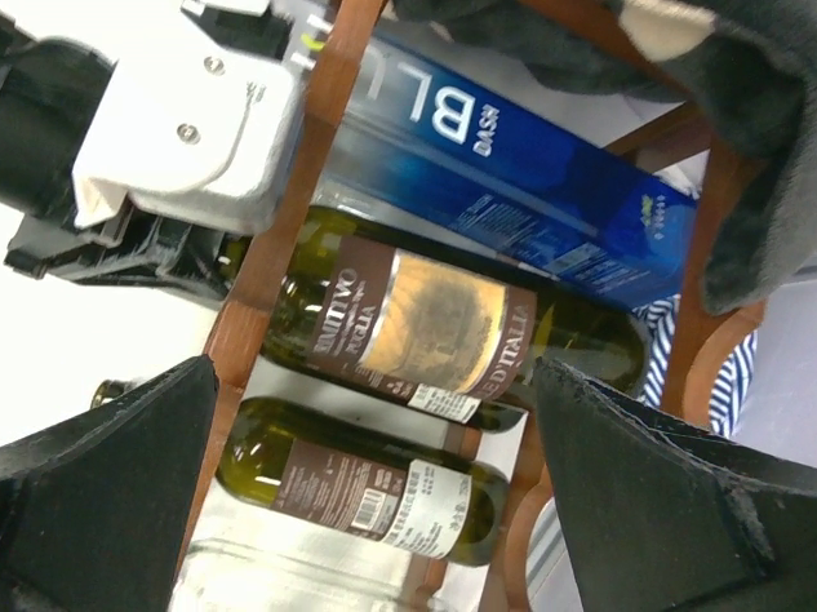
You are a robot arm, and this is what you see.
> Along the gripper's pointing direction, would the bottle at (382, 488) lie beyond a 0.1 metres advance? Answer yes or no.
No
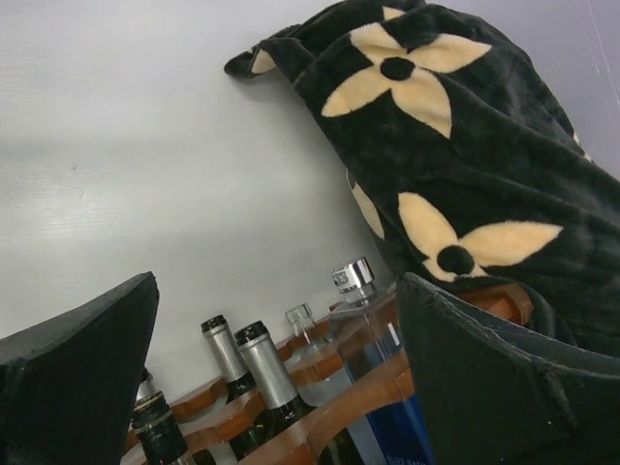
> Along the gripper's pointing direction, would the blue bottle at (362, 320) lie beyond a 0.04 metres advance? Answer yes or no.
Yes
